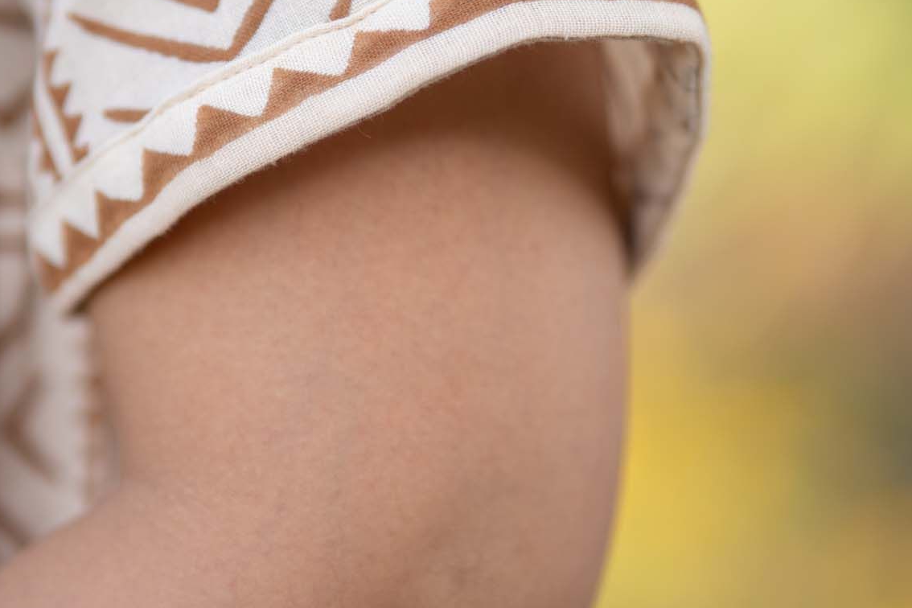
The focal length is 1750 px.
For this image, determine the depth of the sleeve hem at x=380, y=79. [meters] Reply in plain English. The camera sees the sleeve hem at x=380, y=79 at a depth of 0.269 m.
